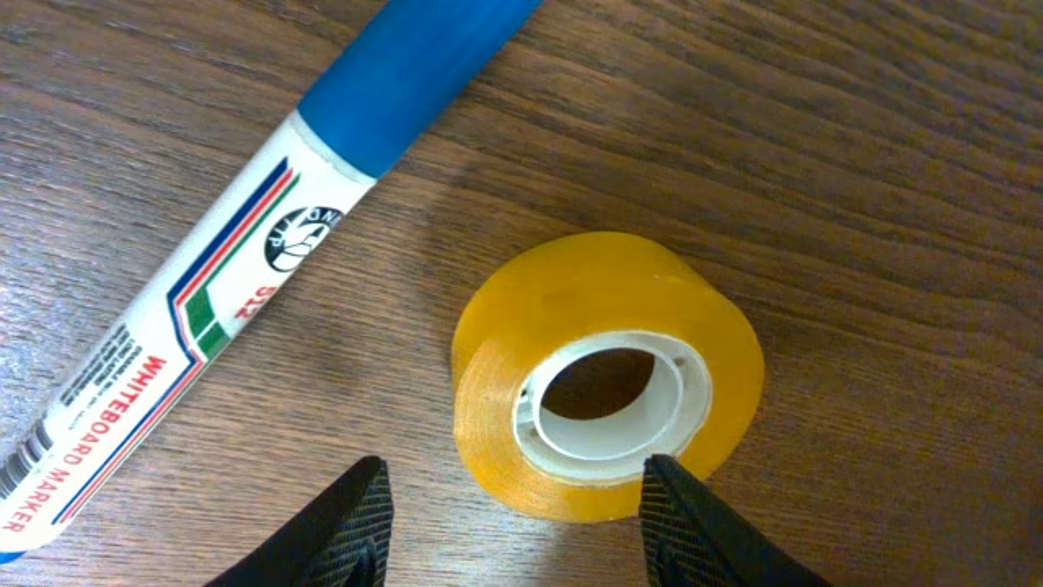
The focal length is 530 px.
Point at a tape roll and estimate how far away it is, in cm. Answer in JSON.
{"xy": [595, 294], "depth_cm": 8.5}
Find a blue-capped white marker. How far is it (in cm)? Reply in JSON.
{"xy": [429, 41], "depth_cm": 6.9}
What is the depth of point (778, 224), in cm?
10.3
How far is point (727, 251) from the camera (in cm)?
10.4
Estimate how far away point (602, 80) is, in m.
0.09
